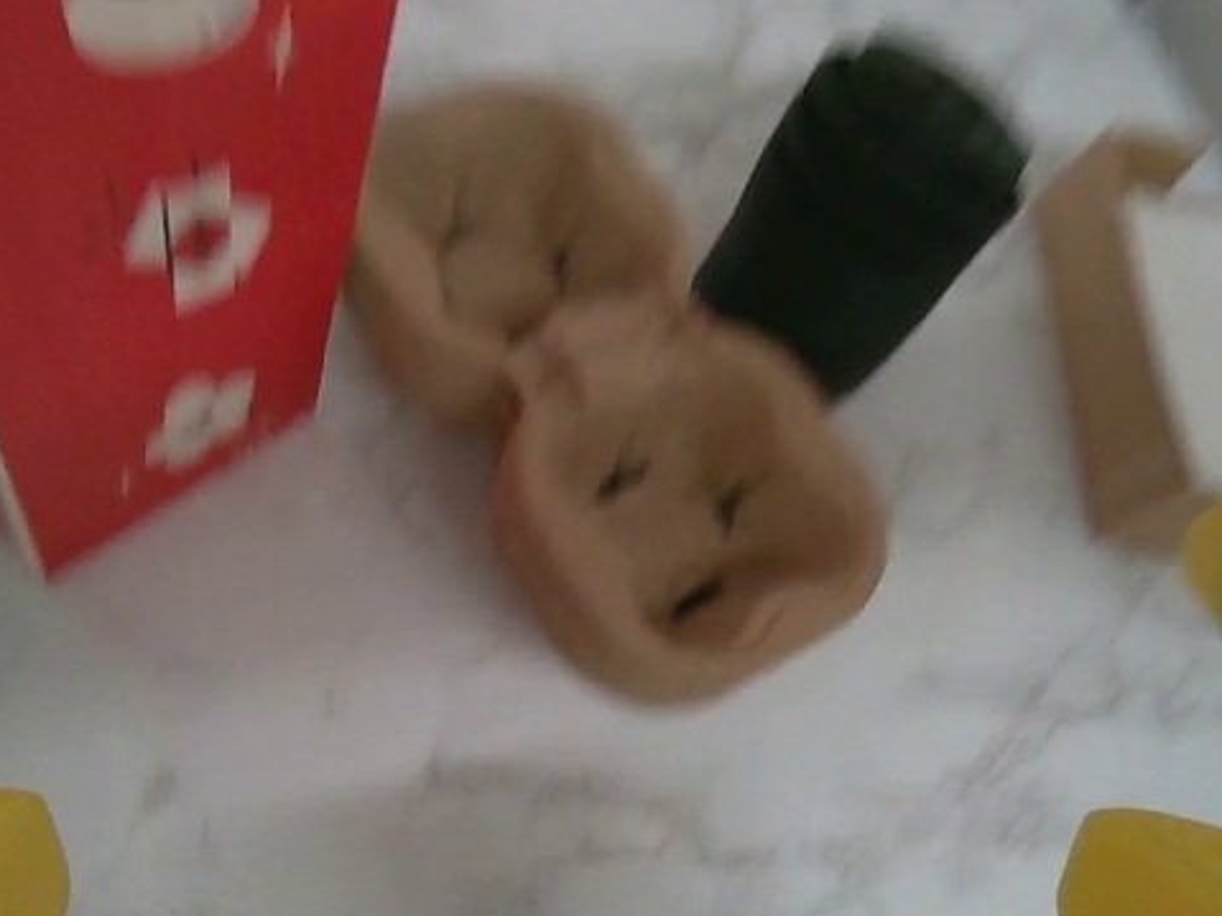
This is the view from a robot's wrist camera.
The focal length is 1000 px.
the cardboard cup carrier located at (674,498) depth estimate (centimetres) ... 34.0
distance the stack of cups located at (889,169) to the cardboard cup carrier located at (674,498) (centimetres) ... 13.3
